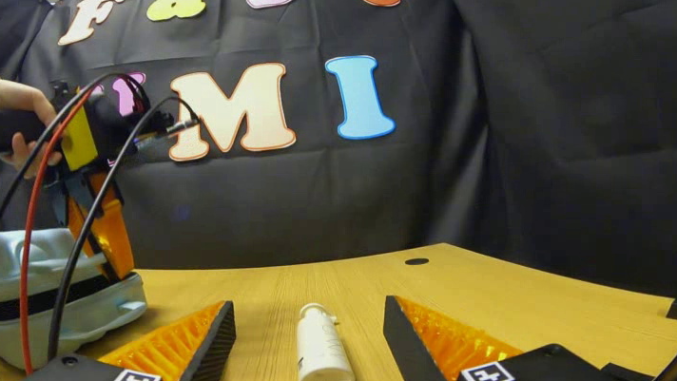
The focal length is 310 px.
Camera-to-point (456, 269) range? Spell it out.
=> five hundred eighty-six millimetres
Straight-line distance, point (200, 163) to point (257, 189)? Spell it out.
=> one hundred ninety-six millimetres
From where the camera stands, is point (200, 163) or point (473, 266) closer?
=> point (473, 266)
Point (267, 293) and point (257, 189): how much farther off is the second one? Spell it out.
=> three hundred one millimetres
